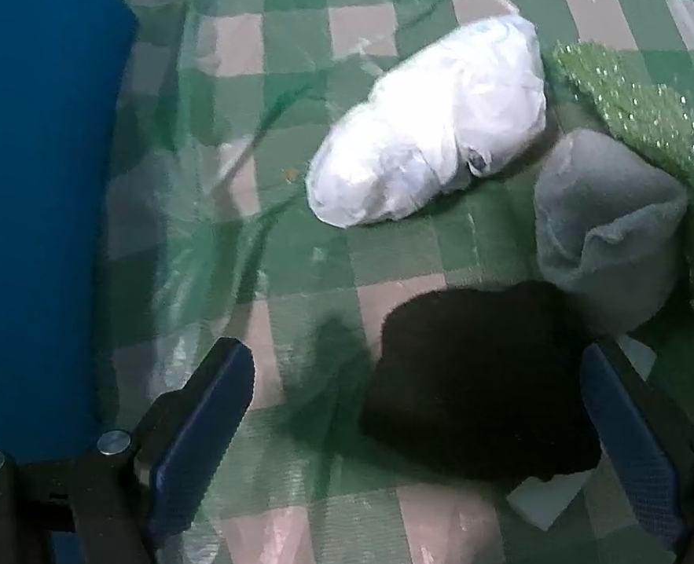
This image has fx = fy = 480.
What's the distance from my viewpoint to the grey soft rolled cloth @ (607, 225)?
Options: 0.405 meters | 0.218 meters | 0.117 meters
0.117 meters
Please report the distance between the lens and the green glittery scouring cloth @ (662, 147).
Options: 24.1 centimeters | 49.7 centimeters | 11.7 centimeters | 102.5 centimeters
11.7 centimeters
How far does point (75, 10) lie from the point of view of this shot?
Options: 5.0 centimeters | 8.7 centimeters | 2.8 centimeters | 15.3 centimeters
15.3 centimeters
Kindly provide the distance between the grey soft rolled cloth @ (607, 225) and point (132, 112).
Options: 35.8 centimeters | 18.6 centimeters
18.6 centimeters
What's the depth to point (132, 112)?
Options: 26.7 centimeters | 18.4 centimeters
18.4 centimeters
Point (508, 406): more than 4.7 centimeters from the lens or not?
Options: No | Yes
Yes
